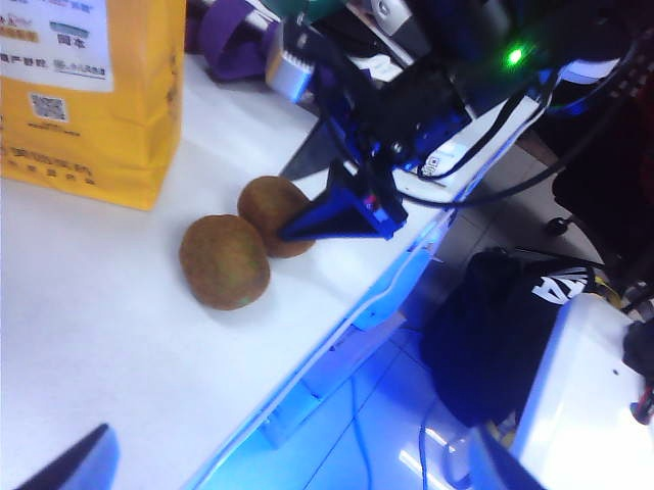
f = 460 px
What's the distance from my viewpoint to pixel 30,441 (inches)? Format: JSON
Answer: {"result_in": 10.3}
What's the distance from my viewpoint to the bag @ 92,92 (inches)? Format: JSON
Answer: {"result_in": 10.9}
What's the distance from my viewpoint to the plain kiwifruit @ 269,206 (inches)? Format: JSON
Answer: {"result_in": 13.8}
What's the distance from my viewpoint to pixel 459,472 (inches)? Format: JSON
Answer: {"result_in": 43.6}
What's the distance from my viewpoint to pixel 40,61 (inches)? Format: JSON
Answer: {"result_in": 10.2}
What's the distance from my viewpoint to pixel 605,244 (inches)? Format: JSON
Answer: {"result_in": 50.1}
